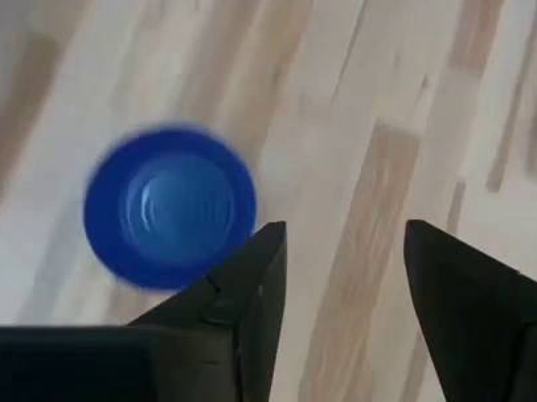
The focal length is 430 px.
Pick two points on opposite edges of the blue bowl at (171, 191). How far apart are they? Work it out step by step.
Real span ~ 12.2 cm
Opposite edges: (97, 254), (237, 156)
Span in pixels = sqrt((237 - 97)**2 + (254 - 156)**2) = 171 px
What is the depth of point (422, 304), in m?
0.094
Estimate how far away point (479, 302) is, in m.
0.070
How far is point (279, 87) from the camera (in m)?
0.378
